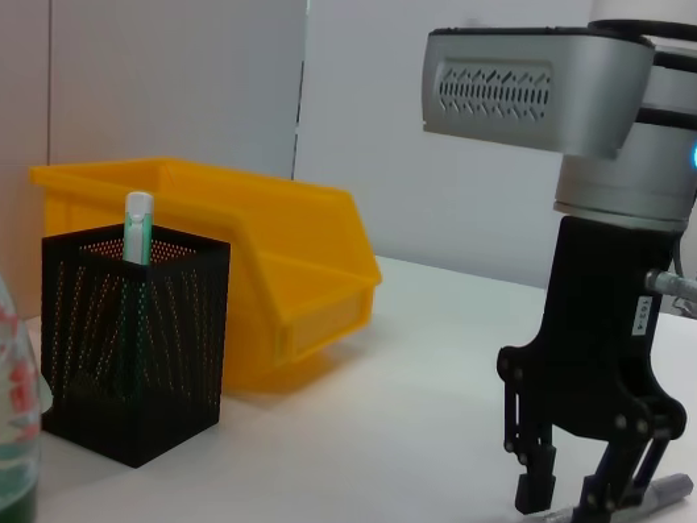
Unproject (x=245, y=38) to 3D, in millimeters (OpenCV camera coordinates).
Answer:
(-104, -226, 812)

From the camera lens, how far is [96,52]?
0.621 meters

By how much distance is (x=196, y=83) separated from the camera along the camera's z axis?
2.460ft

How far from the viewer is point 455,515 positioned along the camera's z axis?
1.339 feet

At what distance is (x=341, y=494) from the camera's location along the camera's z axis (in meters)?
0.414

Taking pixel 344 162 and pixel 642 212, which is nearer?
pixel 642 212

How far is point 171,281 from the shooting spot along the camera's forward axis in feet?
1.336

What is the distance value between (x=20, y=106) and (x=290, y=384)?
273mm

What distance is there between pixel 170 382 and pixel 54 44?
0.971 ft

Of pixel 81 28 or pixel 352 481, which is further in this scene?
pixel 81 28

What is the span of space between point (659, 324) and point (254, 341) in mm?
450

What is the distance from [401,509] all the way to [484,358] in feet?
0.802

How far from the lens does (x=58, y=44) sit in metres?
0.583

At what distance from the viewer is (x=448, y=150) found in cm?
90.6

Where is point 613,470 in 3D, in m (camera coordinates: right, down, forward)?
(0.113, 0.089, 0.349)

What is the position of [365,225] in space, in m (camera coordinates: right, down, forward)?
(0.020, -0.042, 0.953)

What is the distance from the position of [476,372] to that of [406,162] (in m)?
0.373

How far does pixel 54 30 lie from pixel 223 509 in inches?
14.77

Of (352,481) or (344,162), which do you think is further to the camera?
(344,162)

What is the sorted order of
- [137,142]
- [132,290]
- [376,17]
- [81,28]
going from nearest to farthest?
[132,290]
[81,28]
[137,142]
[376,17]

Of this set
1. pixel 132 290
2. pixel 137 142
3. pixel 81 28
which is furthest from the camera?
pixel 137 142

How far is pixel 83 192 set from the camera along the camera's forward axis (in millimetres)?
538

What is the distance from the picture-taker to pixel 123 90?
2.157ft
